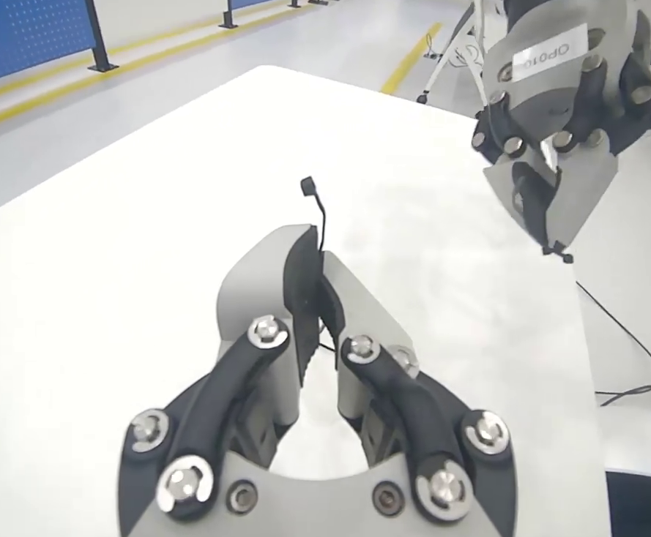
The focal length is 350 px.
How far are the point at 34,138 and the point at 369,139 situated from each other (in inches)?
71.19

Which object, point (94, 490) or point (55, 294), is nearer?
point (94, 490)

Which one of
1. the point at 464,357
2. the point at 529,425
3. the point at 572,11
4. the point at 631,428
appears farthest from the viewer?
the point at 631,428

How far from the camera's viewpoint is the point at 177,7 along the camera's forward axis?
2.381m

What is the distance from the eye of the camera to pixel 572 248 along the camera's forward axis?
1.471 meters

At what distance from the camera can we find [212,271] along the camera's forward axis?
0.327 metres

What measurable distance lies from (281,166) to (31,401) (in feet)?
1.163

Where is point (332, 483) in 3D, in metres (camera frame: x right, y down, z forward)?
(0.001, 0.038, 0.063)

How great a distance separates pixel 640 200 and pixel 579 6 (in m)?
2.257

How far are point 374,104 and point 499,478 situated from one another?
65.8 cm

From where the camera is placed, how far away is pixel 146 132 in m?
0.462

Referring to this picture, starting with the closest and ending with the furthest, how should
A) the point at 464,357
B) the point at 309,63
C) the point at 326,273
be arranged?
1. the point at 326,273
2. the point at 464,357
3. the point at 309,63

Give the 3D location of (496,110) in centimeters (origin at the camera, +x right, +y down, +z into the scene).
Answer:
(8.8, -8.1, 17.8)

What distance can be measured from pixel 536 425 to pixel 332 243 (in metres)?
0.236

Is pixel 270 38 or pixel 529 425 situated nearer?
pixel 529 425

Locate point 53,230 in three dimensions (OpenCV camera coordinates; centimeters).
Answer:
(-26.9, -3.7, 32.6)

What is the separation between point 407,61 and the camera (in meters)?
2.808

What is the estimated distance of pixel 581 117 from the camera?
0.148 m

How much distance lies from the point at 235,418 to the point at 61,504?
0.212 meters

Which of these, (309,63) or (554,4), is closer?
(554,4)

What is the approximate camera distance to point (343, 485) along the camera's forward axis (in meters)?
0.062

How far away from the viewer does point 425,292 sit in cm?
34.7

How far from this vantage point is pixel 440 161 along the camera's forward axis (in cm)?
51.9
